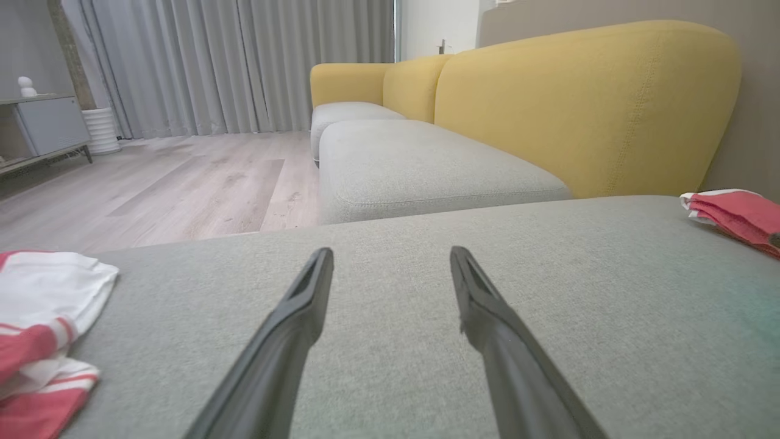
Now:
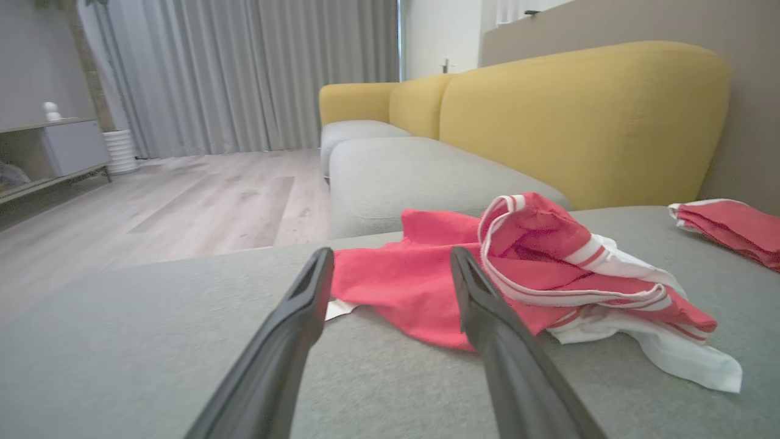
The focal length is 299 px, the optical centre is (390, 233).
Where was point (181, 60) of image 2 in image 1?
[165, 34]
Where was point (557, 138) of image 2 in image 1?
[558, 122]
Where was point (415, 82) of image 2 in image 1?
[410, 62]
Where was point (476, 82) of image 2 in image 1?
[473, 62]
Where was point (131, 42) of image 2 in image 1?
[112, 14]
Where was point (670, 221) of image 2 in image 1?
[682, 212]
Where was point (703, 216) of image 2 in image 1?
[719, 207]
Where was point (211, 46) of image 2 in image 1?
[197, 20]
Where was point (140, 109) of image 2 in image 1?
[122, 86]
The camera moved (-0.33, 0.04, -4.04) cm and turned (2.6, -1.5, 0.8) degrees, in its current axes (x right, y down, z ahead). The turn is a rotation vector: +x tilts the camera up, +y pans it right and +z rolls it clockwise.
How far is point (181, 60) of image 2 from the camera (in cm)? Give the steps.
Match in image 1: (165, 34)
Lens distortion: too large to triangulate
Depth ≈ 288.3 cm
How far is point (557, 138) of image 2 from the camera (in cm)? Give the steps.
Match in image 1: (558, 122)
Lens distortion: small
Without the rotation = (558, 122) rotated by (-2.6, 1.5, -0.8) degrees = (564, 133)
Parallax in x = 564 − 557 = 7 px, too small to triangulate
Depth ≈ 79.7 cm
